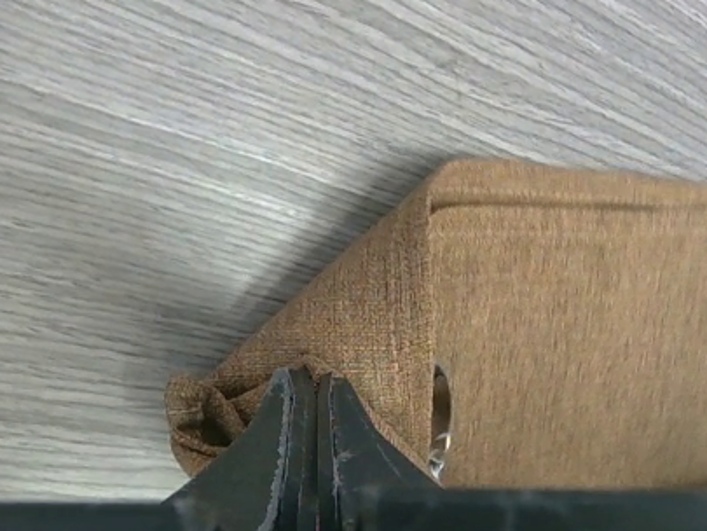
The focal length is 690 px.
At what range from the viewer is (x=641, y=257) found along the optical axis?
0.237 metres

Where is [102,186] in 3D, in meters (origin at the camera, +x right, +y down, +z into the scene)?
(-0.055, -0.017, 0.150)

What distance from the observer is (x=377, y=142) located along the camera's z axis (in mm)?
182

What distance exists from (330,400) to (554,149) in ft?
0.414

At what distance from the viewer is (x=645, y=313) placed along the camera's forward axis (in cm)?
24.3

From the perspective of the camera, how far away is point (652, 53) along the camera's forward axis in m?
0.225

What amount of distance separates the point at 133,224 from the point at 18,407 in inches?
1.90

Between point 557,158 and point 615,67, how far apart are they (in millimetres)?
35

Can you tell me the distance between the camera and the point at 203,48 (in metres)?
0.156

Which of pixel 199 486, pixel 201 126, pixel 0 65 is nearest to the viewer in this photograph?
pixel 199 486

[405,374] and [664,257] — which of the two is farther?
[664,257]

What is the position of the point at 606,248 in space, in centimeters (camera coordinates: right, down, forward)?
(8.3, -0.5, 22.8)

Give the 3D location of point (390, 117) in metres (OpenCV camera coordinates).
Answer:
(0.009, -0.038, 0.182)

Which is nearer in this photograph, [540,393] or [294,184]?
[294,184]

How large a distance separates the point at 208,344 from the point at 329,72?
0.241ft

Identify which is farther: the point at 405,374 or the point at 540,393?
the point at 540,393

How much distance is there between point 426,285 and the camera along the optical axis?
0.176 metres

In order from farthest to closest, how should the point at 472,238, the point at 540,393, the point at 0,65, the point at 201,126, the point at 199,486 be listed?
the point at 540,393 → the point at 472,238 → the point at 201,126 → the point at 0,65 → the point at 199,486

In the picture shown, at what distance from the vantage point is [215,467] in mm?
90

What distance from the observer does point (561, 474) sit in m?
0.236

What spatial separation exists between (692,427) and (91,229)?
23.5 centimetres

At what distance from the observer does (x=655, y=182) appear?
0.232 meters

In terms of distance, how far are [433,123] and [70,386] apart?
4.52 inches
